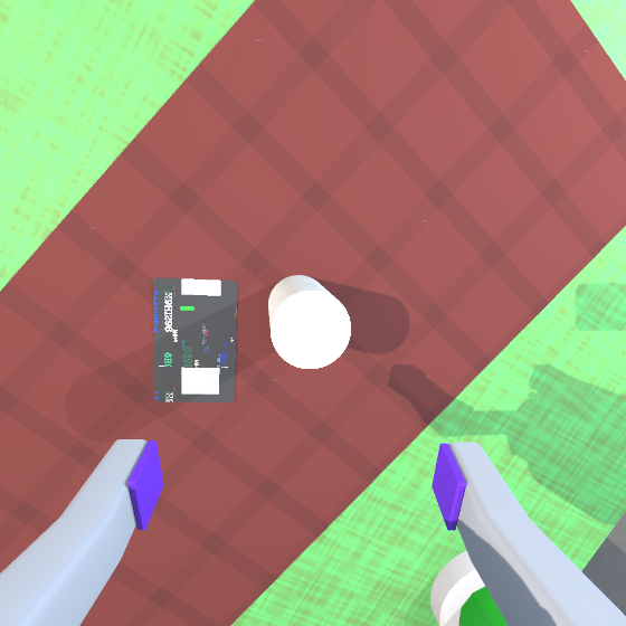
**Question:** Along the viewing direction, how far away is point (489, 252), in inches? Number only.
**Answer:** 11.3

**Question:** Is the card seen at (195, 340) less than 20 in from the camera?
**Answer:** yes

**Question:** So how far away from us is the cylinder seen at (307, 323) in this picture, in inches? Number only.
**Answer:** 8.1

